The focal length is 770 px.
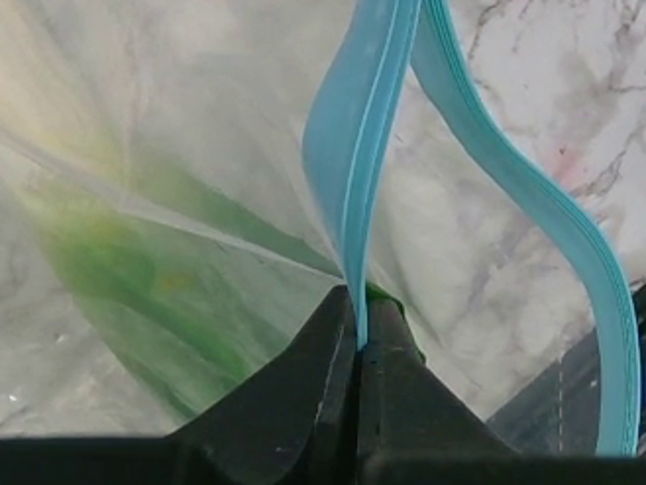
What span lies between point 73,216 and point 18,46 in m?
0.07

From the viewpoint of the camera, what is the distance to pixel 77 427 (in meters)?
0.35

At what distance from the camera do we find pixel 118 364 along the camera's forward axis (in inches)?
13.91

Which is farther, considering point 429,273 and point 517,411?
point 517,411

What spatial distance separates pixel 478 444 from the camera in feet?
0.25

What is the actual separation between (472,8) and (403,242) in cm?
13.1

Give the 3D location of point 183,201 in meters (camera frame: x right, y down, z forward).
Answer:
(-0.060, -0.018, 0.344)

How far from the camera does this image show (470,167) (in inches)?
16.25

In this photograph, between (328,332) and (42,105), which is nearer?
(328,332)

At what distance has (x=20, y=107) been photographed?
12.73 inches

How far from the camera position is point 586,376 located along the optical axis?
459 mm

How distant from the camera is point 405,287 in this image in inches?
15.93

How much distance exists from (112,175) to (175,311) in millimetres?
64

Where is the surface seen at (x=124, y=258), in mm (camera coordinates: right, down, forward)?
(-83, 7, 335)

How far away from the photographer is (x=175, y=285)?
33.8 cm

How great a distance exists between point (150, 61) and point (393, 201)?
5.42 inches

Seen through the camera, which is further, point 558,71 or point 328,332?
point 558,71

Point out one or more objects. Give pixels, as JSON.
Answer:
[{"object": "light blue zipper", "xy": [383, 114]}]
